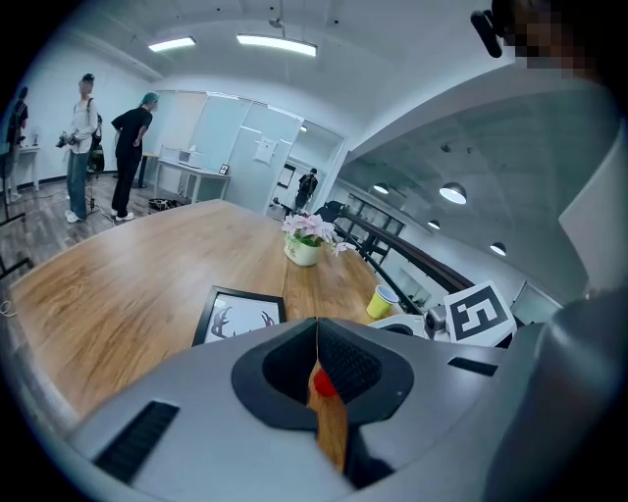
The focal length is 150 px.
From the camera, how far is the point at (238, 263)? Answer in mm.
383
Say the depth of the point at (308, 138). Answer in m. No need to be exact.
2.99
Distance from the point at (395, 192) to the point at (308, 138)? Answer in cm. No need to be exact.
387
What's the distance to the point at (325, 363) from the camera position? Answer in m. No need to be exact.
0.09
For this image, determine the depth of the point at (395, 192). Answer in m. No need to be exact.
5.05
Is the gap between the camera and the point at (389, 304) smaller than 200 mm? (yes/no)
no
